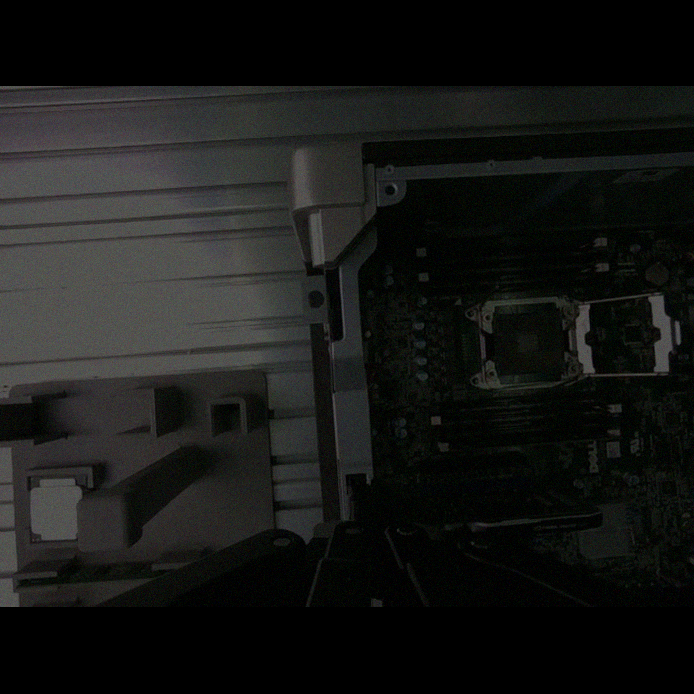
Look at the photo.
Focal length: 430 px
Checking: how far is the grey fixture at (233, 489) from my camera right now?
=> roughly 36.5 centimeters
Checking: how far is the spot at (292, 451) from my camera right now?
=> roughly 37.1 centimeters
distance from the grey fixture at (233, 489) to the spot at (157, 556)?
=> roughly 8.5 centimeters
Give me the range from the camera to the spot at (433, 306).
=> roughly 35.8 centimeters
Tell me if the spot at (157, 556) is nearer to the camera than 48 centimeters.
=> yep
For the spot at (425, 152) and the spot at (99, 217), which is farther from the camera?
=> the spot at (99, 217)
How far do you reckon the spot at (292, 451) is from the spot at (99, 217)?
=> roughly 26.3 centimeters
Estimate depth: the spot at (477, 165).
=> roughly 20.9 centimeters
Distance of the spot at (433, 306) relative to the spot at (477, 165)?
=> roughly 15.9 centimeters
